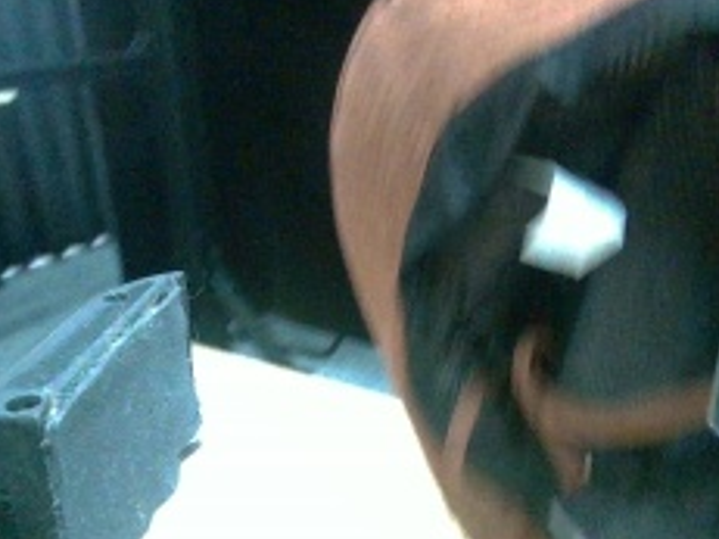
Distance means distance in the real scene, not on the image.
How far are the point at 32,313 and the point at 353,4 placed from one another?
56.18 inches

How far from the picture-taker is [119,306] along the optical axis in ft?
0.297

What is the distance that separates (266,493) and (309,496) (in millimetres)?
30

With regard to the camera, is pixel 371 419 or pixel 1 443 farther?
pixel 371 419

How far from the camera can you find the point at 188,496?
459mm

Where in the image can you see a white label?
[574,225]

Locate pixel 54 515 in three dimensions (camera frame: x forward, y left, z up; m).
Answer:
(0.069, 0.031, -0.025)

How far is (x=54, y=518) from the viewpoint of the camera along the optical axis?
2.73 inches

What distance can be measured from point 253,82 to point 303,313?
562 millimetres

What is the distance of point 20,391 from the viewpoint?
71 millimetres

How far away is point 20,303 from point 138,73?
111.0 cm

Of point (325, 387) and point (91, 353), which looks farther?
point (325, 387)

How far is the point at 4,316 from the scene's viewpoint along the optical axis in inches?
82.19

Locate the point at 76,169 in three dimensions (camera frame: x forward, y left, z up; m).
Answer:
(2.488, 1.013, 0.355)

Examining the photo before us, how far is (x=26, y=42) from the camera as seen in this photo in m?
2.107

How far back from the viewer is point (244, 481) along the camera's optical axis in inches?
18.55

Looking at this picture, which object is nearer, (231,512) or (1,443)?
(1,443)

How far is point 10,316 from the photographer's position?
82.18 inches
